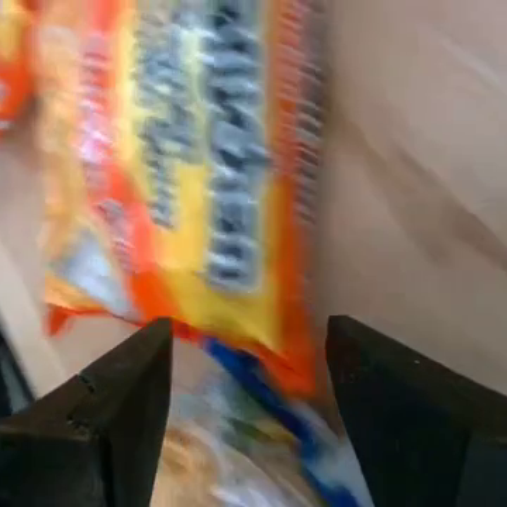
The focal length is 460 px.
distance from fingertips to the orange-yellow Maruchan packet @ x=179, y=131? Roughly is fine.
52 millimeters.

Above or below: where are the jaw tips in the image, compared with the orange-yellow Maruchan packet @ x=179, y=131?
Below.

